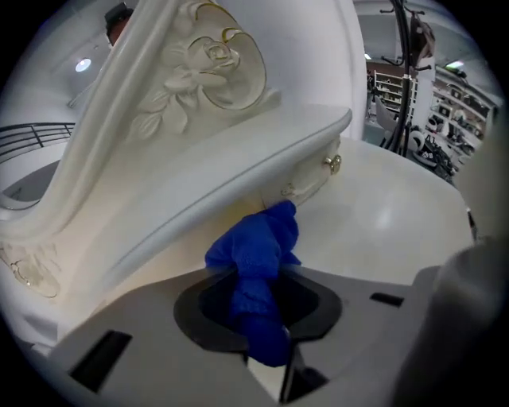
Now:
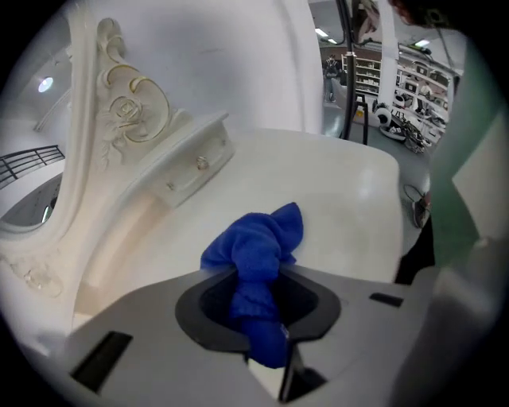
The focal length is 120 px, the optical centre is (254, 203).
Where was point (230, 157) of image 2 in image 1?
hidden
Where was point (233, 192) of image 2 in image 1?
[361, 212]
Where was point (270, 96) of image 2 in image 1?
[333, 105]
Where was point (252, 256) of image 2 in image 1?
on the gripper
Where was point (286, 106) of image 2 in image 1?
hidden
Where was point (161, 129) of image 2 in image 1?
[250, 102]
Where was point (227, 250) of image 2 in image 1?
on the gripper
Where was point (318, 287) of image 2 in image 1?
on the gripper
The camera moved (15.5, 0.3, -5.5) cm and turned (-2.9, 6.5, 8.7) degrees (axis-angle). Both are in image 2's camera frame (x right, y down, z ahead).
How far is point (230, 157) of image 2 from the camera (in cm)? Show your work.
Same point in image 1: hidden, so can't triangulate
Depth ≈ 24.6 cm
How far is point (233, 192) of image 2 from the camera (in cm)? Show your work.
Same point in image 1: (361, 212)
Lens distortion: too large to triangulate
Depth ≈ 19.3 cm
